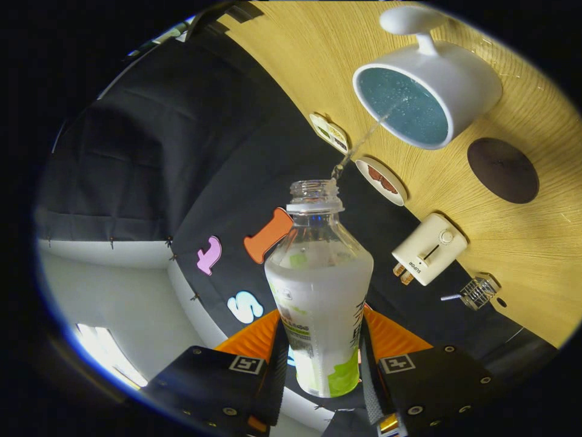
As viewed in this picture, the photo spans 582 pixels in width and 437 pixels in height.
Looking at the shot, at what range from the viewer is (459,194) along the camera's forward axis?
0.714 ft

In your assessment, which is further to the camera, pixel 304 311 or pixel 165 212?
pixel 165 212

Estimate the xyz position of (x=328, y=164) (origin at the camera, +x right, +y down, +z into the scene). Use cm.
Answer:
(14.7, -25.4, 77.0)

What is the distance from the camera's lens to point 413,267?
0.336 metres

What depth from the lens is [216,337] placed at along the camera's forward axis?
1.853 meters

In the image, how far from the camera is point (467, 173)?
0.168m

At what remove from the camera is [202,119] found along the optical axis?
31.52 inches

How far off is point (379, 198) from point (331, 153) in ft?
0.969

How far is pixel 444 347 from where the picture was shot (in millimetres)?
52

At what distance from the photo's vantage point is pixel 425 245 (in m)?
0.329

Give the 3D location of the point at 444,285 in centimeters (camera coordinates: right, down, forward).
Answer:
(52.3, 26.9, 50.3)

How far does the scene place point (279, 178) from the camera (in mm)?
866

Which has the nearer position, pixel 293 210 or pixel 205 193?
pixel 293 210

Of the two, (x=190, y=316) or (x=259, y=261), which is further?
(x=190, y=316)

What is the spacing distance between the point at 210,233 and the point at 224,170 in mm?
411

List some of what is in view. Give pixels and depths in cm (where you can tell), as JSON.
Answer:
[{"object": "clear plastic bottle", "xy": [319, 285]}, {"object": "dark round coaster", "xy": [502, 170]}, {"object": "thin stream", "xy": [352, 150]}, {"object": "small white toaster", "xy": [430, 249], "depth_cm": 32.2}, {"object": "white cup", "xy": [434, 90]}, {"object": "little wire basket", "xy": [478, 291]}]

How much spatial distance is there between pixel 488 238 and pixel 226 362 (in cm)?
39.0

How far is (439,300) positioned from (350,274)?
0.707m
